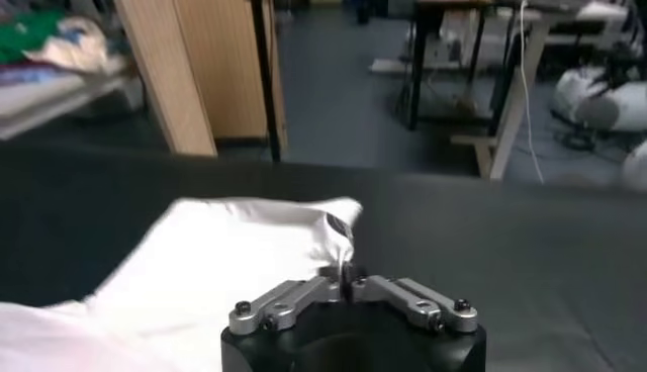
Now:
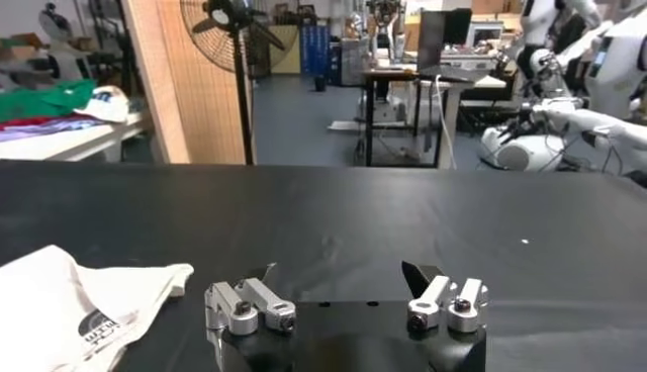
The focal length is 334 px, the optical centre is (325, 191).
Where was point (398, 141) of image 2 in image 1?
[450, 86]
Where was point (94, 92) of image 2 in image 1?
[59, 27]
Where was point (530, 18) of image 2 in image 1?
out of view
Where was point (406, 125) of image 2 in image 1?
[461, 67]
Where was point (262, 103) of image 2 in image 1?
[297, 38]
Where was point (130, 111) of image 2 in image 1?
[111, 54]
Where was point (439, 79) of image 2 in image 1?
[525, 8]
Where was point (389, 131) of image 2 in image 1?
[440, 75]
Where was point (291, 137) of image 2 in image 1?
[327, 80]
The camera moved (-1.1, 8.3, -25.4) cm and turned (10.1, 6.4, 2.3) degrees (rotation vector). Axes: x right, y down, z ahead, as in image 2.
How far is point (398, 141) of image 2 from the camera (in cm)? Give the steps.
Same point in image 1: (450, 86)
Lens distortion: small
Without the rotation = (450, 86) rotated by (-10.1, -6.4, -2.3) degrees = (402, 146)
Shift in y = 146 - 141 = 5 px, too small to triangulate
Depth ≈ 318.8 cm
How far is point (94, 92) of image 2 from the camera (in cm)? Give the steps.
Same point in image 1: (59, 27)
Lens distortion: small
Without the rotation = (59, 27) rotated by (-10.1, -6.4, -2.3) degrees = (8, 94)
Shift in x = 8 - 94 = -86 px
Pixels from centre = 8 - 325 = -317 px
Depth = (focal length · move right - pixels from centre · move ahead) / shift = (334 · (-1.1) - (-317) · (-25.4)) / (-86) = (-367.4 - 8051.8) / (-86) = -8419.2 / (-86) = 97.9 cm
